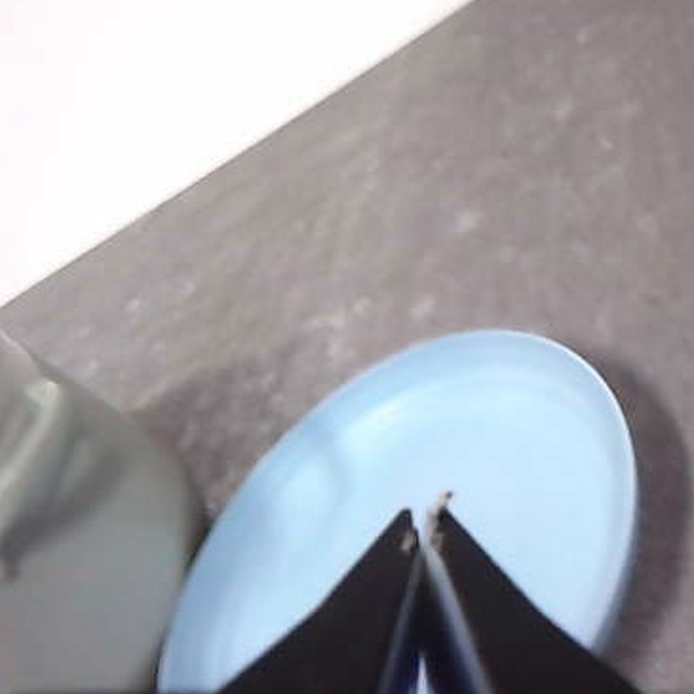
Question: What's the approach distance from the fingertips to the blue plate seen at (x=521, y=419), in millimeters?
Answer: 188 millimeters

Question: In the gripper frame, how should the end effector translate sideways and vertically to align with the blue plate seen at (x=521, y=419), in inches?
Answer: Right: 1.5 inches, down: 2.7 inches

